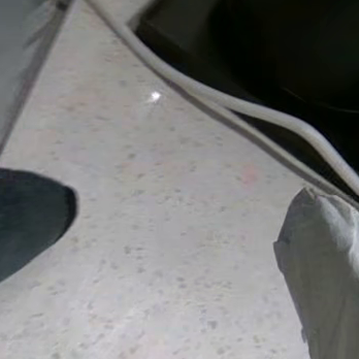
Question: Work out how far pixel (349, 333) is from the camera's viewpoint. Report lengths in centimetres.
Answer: 11.3 centimetres.

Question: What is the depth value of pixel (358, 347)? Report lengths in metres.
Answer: 0.110 metres.

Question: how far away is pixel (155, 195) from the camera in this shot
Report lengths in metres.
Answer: 0.378 metres.

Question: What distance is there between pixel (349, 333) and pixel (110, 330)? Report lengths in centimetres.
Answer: 21.7 centimetres.

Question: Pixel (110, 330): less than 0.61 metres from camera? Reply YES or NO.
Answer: YES.

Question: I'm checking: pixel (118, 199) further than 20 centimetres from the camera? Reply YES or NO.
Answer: YES.

